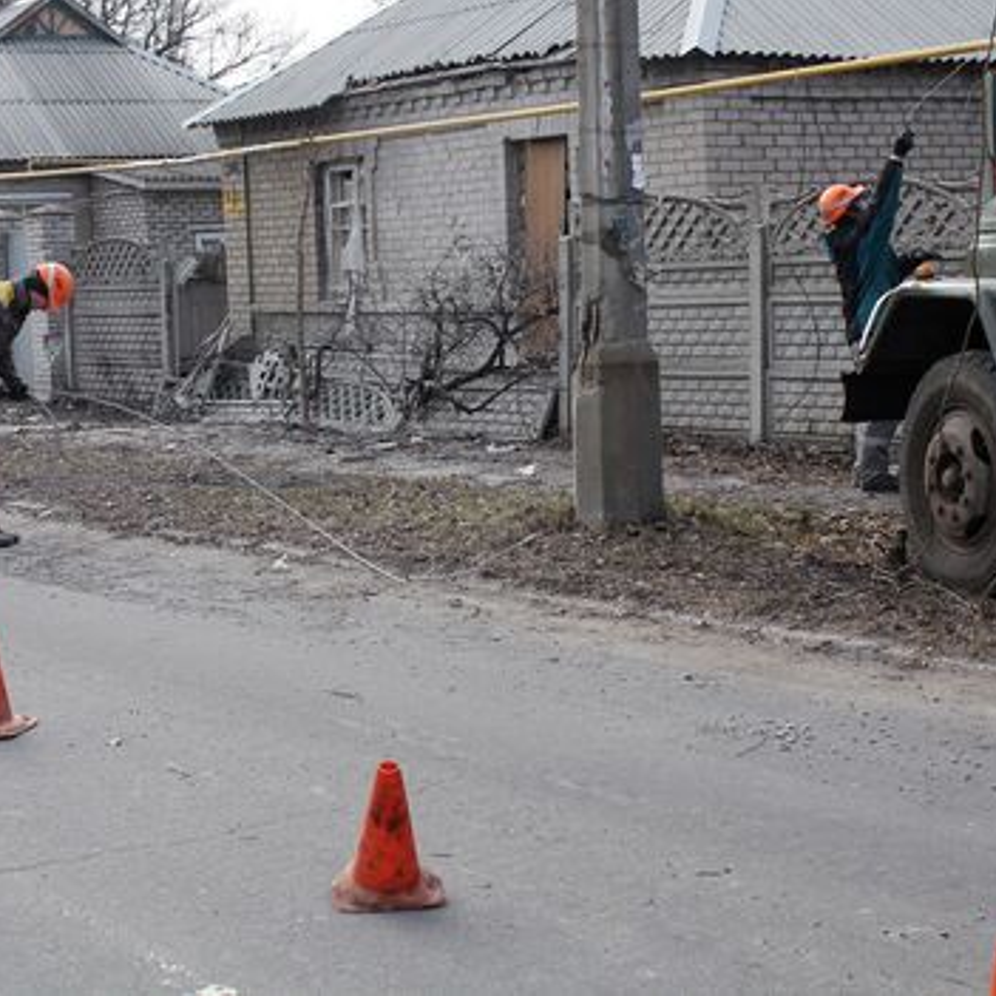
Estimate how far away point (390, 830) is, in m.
4.352
